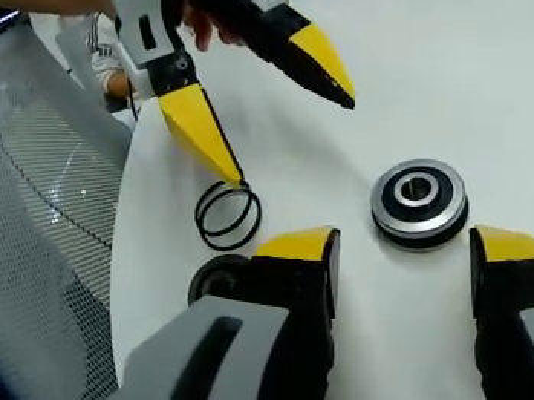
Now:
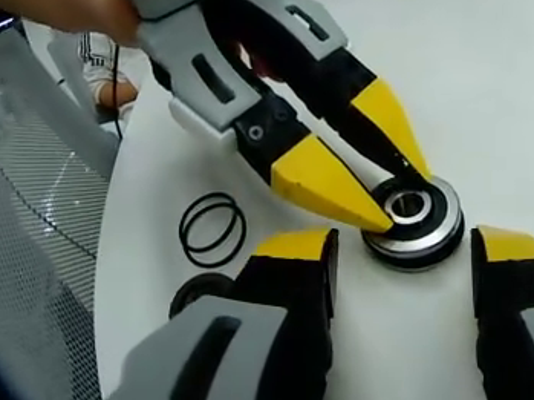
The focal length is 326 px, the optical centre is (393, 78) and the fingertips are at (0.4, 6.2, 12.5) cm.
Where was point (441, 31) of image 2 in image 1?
[446, 22]
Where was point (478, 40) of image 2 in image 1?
[482, 31]
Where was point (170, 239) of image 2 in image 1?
[186, 224]
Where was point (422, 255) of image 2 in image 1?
[428, 235]
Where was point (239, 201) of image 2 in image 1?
[253, 187]
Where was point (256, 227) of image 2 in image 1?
[270, 211]
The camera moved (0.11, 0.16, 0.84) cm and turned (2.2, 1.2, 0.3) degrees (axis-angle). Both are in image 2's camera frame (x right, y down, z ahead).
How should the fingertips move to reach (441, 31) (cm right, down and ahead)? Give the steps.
In image 1: (446, 22)
Lens distortion: small
Without the rotation = (446, 22) rotated by (-2.2, -1.2, -0.3) degrees = (438, 35)
Disparity in y = 35 - 31 = 4 px, too small to triangulate
Depth by eye ≈ 32.4 cm
Right of the camera = (x - centre x) * depth / focal length = (441 - 393) * 32.4 / 326 = 4.8 cm
Down from the camera = (y - centre y) * depth / focal length = (31 - 78) * 32.4 / 326 = -4.7 cm
From the fingertips = (right, down, depth) - fingertips = (4.8, -4.7, 32.4) - (0.4, 6.2, 12.5) = (4.4, -10.9, 19.9) cm
Between the fingers? no
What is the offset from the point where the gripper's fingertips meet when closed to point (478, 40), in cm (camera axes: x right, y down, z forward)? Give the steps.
In image 1: (482, 31)
Lens distortion: small
Without the rotation = (482, 31) rotated by (-2.2, -1.2, -0.3) degrees = (474, 43)
Disparity in x = 474 - 478 = -4 px, too small to triangulate
Depth by eye ≈ 28.9 cm
Right of the camera ≈ 7.7 cm
Down from the camera ≈ -3.4 cm
From the fingertips = (right, down, depth) - fingertips = (7.7, -3.4, 28.9) - (0.4, 6.2, 12.5) = (7.3, -9.6, 16.4) cm
Between the fingers? no
